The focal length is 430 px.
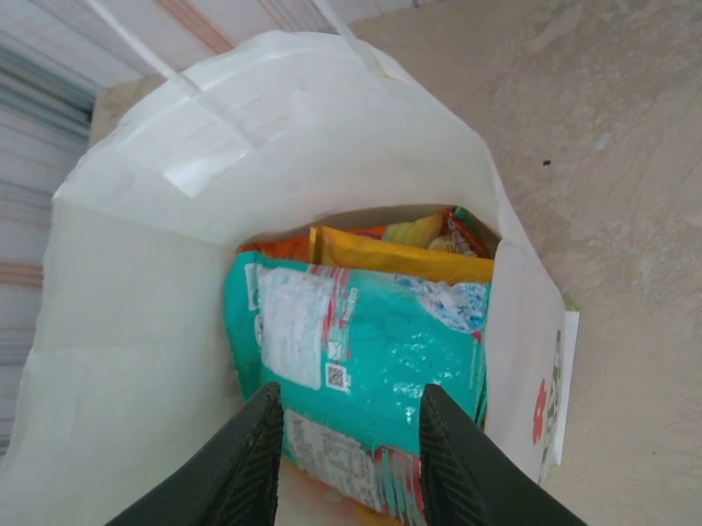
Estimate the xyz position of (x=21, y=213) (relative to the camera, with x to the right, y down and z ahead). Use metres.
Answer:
(-0.448, -0.065, 0.587)

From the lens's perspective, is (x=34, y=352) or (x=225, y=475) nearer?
(x=225, y=475)

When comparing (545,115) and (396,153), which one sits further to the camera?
(545,115)

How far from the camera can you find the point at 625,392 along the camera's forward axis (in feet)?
0.95

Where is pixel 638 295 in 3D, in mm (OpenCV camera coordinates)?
(200, 24, 296)

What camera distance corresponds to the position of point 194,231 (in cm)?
22.1

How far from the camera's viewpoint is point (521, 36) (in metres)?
0.36

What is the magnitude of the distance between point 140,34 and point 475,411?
531mm

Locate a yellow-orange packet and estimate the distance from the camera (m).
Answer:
(400, 259), 0.217 m

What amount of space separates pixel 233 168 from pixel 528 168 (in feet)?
0.81

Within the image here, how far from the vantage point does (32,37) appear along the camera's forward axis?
1.661ft

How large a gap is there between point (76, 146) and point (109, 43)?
207 millimetres

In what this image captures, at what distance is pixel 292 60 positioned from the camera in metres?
0.14

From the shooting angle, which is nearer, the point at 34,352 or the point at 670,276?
the point at 34,352

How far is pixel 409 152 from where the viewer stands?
18.4 centimetres

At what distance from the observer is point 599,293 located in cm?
30.6

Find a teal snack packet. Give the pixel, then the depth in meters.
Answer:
(378, 345), 0.193 meters

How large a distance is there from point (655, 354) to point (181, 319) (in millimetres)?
300

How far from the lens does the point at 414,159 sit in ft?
0.62
